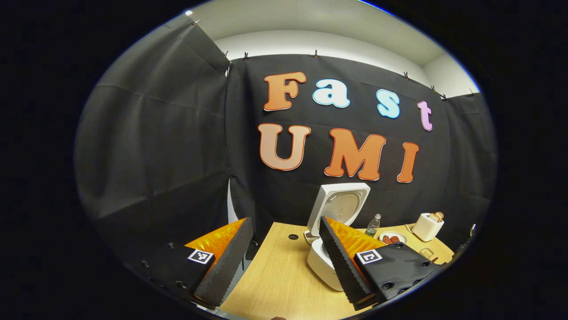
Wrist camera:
closer to viewer the spot at (309, 236) vs the open rice cooker @ (320, 262):
open rice cooker @ (320, 262)
distance the open rice cooker @ (320, 262) to the spot at (270, 190) (millimetres):
671
closer: the spot at (198, 209) or the spot at (272, 78):
spot at (198, 209)
direct distance the spot at (272, 78)–the spot at (309, 236) (millimetres):
1147
depth to the spot at (270, 190) (millimetres):
961
nearer to lens (the spot at (193, 224) / the spot at (258, 209)):
spot at (193, 224)
the spot at (193, 224) to the spot at (242, 159) dist (millimetres):
589
